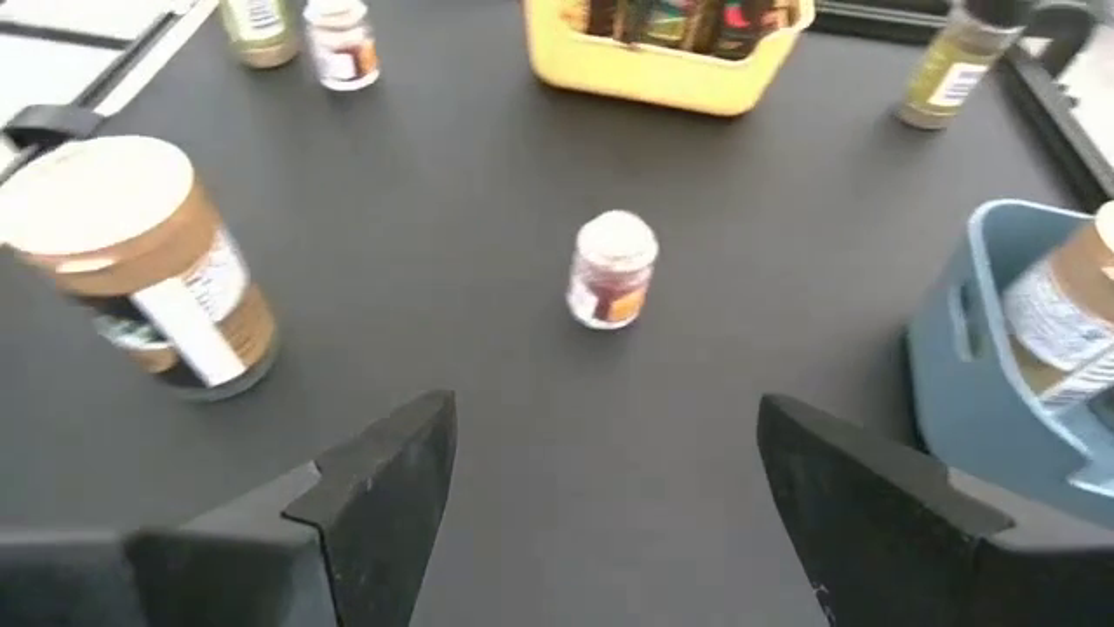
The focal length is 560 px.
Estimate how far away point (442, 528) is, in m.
0.246
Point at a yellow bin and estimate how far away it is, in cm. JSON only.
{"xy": [644, 72], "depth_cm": 41.3}
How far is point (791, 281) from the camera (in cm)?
35.0
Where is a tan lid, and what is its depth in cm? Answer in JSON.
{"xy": [94, 192], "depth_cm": 19.3}
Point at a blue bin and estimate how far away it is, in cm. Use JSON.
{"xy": [1038, 451], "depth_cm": 22.9}
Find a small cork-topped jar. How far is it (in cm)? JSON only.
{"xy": [114, 225], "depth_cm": 18.7}
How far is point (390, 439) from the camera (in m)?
0.079
